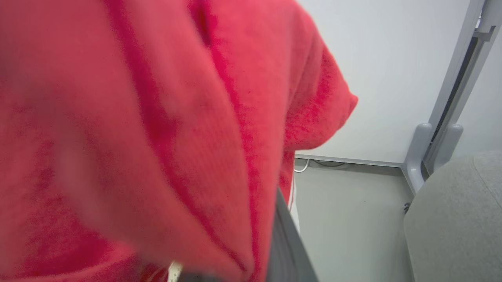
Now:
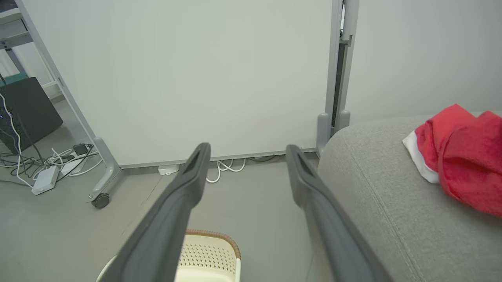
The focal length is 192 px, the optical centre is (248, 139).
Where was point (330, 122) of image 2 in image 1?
[431, 135]
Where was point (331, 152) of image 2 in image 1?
[452, 184]
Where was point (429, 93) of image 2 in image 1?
out of view
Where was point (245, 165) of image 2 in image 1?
[308, 166]
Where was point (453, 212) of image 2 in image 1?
out of view
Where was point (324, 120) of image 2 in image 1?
[424, 132]
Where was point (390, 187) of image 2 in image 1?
out of view
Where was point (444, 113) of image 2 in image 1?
out of view
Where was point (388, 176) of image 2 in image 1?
out of view
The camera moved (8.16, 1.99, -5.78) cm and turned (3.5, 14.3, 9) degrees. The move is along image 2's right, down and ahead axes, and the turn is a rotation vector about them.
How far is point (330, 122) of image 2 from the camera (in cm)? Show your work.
Same point in image 1: (431, 135)
Lens distortion: too large to triangulate
Estimated depth ~ 75.0 cm
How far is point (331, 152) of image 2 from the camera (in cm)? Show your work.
Same point in image 1: (452, 184)
Lens distortion: too large to triangulate
Estimated depth ~ 43.3 cm
